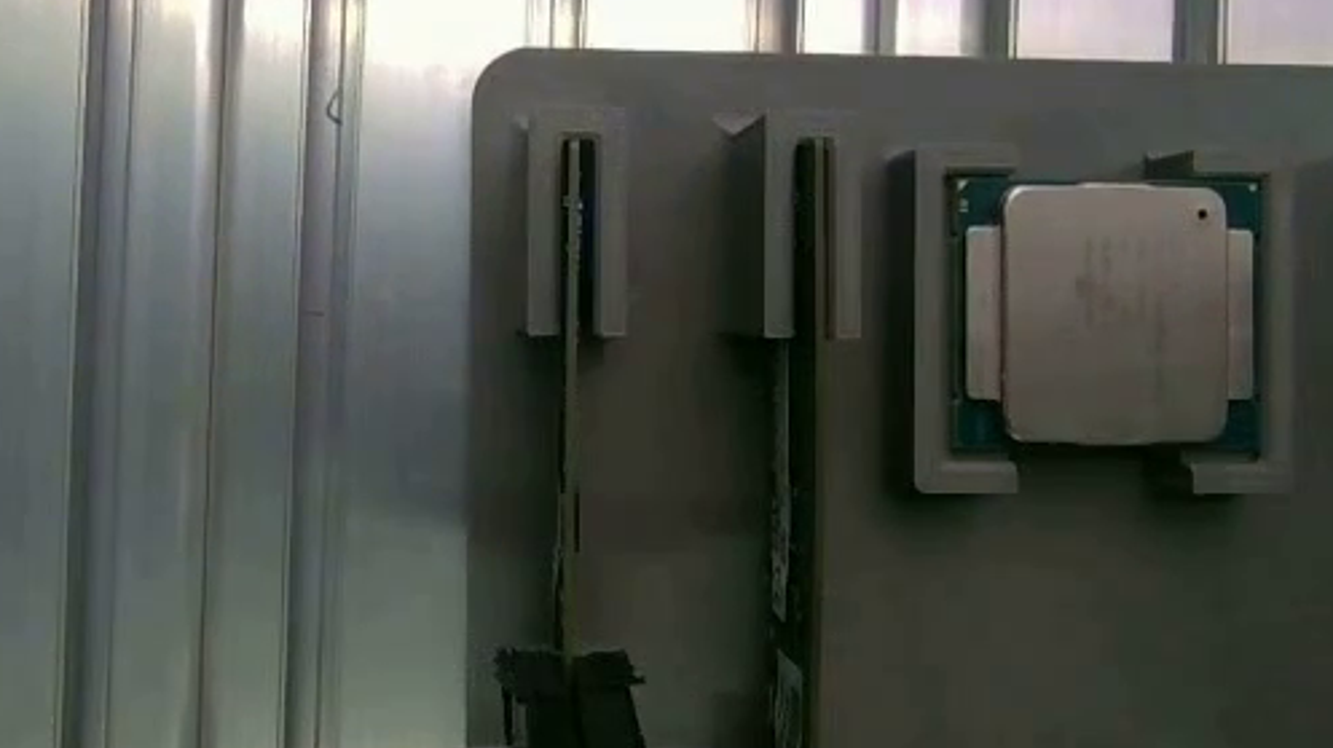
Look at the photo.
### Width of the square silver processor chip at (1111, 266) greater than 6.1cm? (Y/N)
N.

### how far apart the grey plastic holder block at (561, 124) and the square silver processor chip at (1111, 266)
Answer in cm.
Around 9.4cm.

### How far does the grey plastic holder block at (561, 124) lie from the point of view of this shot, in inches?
Around 6.4in.

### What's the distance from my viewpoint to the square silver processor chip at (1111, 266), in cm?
Around 17.2cm.

